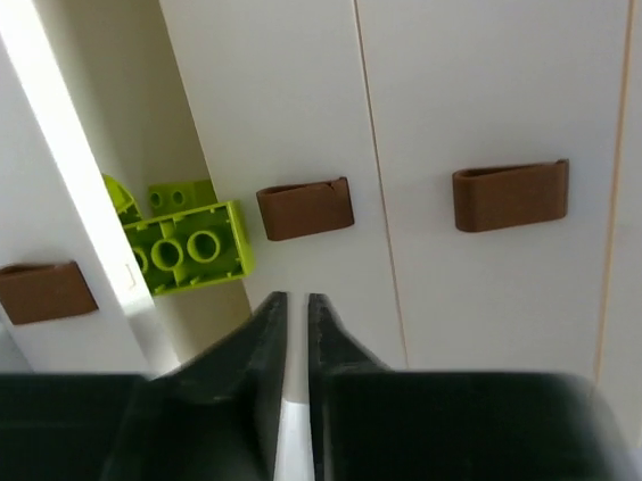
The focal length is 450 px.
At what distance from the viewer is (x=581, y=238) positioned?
0.513 ft

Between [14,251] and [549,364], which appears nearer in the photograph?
[14,251]

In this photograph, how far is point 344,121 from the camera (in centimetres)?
16.5

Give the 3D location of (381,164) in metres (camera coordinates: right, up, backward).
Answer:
(0.022, 0.028, -0.167)

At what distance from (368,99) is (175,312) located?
0.170 meters

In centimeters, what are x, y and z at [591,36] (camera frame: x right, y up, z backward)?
(7.8, 5.9, -13.1)

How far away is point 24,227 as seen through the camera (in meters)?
0.151

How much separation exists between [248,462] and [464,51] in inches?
5.21

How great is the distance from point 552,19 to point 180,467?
0.487 ft

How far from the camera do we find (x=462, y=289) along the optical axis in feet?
0.595

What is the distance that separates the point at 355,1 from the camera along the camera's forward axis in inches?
5.76

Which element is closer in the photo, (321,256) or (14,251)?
(14,251)

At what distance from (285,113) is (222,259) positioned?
0.064 m

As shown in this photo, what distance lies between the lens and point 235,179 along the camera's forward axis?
0.190 m

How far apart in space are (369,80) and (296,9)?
1.37 inches

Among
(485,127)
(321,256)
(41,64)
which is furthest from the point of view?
(321,256)

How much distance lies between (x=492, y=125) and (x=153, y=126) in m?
0.186

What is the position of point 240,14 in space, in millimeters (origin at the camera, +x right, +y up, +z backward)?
(-29, 82, -162)

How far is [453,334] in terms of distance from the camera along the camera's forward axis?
0.194 metres

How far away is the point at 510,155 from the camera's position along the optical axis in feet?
0.495

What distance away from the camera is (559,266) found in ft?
0.536

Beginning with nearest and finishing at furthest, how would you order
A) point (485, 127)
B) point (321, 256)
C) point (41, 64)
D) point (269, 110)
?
1. point (41, 64)
2. point (485, 127)
3. point (269, 110)
4. point (321, 256)
